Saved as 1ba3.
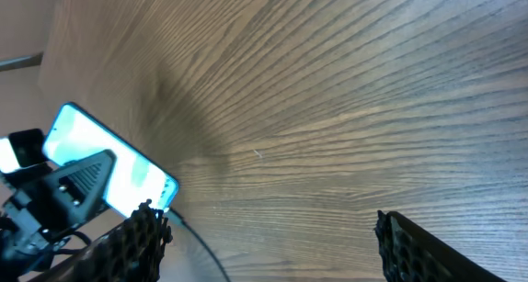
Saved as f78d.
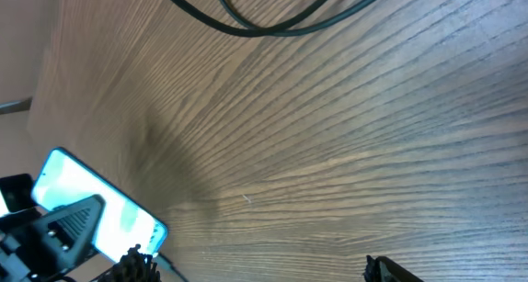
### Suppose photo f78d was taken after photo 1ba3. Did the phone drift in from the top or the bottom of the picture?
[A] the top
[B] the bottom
[A]

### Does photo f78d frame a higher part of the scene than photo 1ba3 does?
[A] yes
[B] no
[A]

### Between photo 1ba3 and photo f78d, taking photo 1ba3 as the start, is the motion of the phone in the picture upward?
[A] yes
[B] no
[B]

